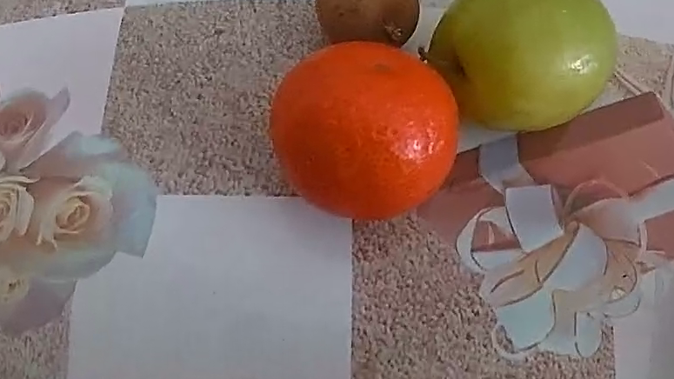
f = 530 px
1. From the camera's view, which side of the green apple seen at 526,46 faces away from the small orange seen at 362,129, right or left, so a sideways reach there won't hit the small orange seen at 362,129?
right
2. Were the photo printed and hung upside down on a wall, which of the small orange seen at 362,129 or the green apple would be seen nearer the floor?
the green apple
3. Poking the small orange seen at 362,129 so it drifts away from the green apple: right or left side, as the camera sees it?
right
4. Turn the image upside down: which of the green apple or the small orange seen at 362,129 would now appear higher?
the small orange
